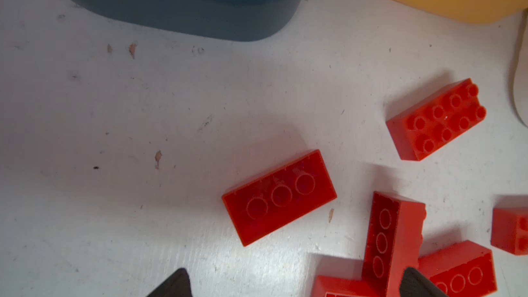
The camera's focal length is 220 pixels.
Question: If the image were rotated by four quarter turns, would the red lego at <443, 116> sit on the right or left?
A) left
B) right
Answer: B

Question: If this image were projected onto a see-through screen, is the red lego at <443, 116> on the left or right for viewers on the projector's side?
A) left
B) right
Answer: B

